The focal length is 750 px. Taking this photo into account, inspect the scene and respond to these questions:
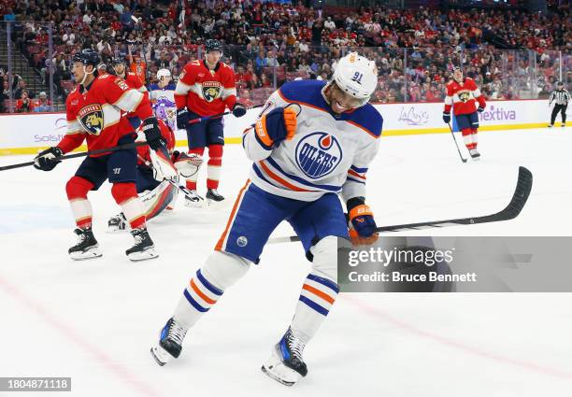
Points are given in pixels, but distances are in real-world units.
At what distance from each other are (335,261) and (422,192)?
15.5 feet

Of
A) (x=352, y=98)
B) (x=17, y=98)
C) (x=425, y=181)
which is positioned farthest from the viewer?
(x=17, y=98)

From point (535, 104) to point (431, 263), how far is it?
13.1 meters

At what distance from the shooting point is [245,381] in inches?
103

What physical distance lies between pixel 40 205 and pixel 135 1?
9.29 m

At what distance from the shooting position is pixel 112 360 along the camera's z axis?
282 cm

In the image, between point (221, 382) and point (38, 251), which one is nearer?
point (221, 382)

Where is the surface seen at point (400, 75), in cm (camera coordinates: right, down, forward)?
(223, -240, 1452)

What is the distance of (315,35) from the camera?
17.5m

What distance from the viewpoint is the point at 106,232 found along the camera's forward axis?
17.4 ft

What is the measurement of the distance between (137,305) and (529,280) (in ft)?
6.75

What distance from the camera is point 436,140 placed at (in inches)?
506

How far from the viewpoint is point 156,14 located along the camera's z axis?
14977mm

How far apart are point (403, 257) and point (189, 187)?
2.86 metres

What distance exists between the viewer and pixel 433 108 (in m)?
14.6

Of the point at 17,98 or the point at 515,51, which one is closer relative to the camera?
the point at 17,98

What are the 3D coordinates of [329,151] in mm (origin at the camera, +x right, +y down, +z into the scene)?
(156, -167, 2672)

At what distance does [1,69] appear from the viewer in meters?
10.4

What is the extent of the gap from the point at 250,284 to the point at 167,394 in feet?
4.85

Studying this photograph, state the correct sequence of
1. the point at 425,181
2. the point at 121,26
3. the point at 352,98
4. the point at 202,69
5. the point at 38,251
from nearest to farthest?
the point at 352,98, the point at 38,251, the point at 202,69, the point at 425,181, the point at 121,26

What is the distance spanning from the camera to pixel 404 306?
355 cm

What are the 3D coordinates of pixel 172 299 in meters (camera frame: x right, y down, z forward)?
(-0.56, 0.50, 3.68)

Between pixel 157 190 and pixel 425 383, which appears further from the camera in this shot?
pixel 157 190
